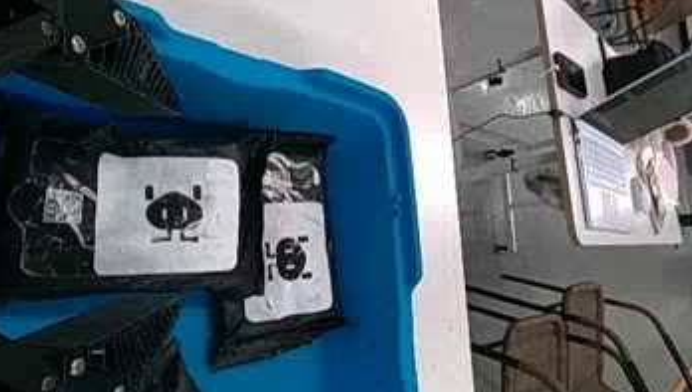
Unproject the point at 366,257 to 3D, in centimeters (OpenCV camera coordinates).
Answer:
(1.3, 4.0, 28.2)

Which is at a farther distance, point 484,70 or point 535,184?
point 535,184

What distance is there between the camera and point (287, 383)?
274 mm

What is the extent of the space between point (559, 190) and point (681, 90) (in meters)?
0.417

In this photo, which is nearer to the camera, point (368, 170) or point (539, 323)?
point (368, 170)

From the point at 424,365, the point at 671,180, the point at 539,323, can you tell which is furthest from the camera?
the point at 671,180

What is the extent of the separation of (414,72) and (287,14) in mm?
161

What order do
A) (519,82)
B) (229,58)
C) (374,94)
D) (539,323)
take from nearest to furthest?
(229,58), (374,94), (539,323), (519,82)

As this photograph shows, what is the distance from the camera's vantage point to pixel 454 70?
2109 millimetres

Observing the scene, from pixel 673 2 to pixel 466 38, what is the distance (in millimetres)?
2581

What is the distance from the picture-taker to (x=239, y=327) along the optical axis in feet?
0.766

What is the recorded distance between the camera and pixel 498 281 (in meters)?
2.094

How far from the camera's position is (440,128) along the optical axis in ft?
1.509

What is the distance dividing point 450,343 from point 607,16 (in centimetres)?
486.0

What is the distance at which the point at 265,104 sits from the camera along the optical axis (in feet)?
0.760

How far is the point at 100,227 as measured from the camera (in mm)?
181

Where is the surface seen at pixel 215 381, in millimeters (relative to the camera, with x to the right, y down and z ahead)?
(-74, 105, 238)

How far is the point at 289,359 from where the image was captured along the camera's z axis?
10.94 inches

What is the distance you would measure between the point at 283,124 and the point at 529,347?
130.2cm

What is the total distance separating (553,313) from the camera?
1.417 m

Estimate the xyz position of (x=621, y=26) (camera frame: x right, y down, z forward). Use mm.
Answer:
(2762, -1701, 4466)

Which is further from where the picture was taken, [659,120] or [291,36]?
[659,120]

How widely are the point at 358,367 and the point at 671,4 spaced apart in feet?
14.998
